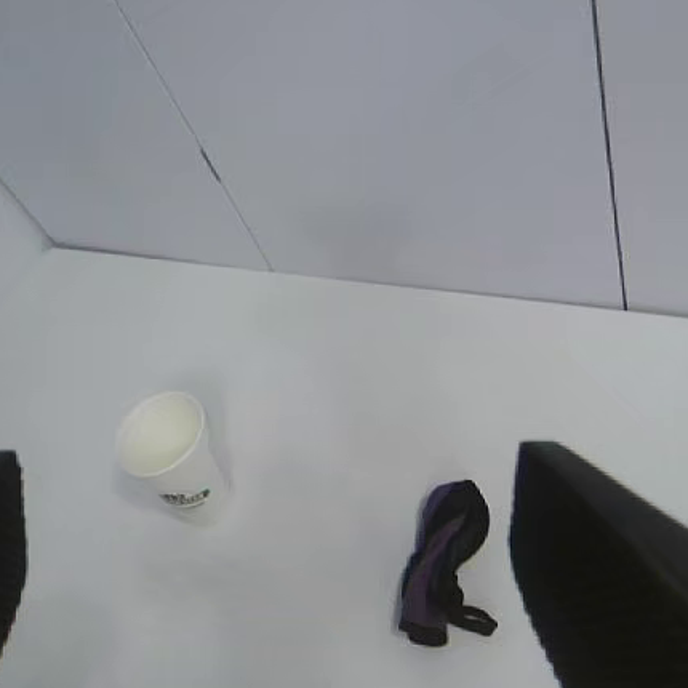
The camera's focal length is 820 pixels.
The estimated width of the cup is 6.9 cm.
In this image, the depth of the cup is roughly 71.8 cm.
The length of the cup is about 11.6 cm.
